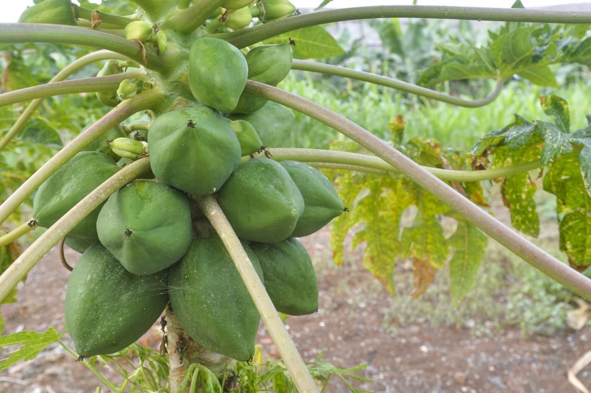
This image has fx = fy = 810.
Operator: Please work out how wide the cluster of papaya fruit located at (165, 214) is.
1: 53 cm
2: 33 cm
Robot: 2
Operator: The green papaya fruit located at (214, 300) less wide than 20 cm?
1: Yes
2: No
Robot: 1
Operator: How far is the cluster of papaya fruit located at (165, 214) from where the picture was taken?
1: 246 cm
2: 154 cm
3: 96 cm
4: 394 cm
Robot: 3
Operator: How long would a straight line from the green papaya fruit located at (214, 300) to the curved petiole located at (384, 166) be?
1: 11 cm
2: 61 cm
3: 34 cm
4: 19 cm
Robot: 3
